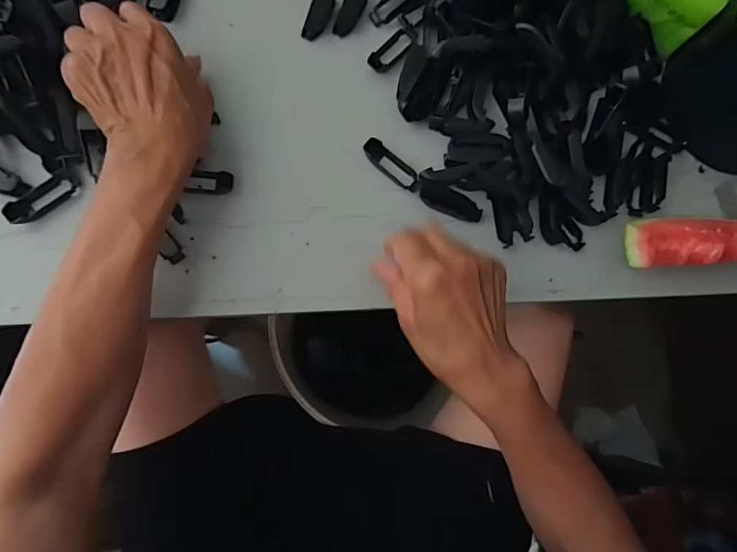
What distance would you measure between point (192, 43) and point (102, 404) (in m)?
0.302

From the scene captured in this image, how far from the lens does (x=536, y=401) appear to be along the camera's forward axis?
0.300m

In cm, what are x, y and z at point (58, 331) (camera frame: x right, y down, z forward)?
(-18.3, 3.4, 26.7)

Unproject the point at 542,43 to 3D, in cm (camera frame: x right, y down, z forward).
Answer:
(14.4, -19.1, 38.2)

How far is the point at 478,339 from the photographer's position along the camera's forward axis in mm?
280

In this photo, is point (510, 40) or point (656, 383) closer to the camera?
point (510, 40)

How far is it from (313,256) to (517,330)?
0.236 m

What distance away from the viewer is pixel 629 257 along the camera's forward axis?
370 mm

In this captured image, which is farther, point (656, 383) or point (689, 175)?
point (656, 383)

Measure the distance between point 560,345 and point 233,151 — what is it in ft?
1.199

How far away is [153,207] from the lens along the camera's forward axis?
0.300m

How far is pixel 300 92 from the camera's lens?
0.395 metres

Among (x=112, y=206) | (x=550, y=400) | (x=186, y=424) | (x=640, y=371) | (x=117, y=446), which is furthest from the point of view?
(x=640, y=371)

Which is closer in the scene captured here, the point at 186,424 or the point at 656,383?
the point at 186,424

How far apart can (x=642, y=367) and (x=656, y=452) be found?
0.206m

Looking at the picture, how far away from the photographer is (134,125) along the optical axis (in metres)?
0.302

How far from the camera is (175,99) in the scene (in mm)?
314

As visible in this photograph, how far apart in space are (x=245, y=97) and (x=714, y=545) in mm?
875

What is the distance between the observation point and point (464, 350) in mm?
281

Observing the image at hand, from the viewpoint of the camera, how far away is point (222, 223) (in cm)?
37.0

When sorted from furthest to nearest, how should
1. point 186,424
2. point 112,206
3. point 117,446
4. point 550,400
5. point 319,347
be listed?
point 319,347
point 550,400
point 186,424
point 117,446
point 112,206

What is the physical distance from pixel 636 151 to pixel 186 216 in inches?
15.79

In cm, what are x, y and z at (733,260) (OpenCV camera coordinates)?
(31.6, -1.3, 38.4)
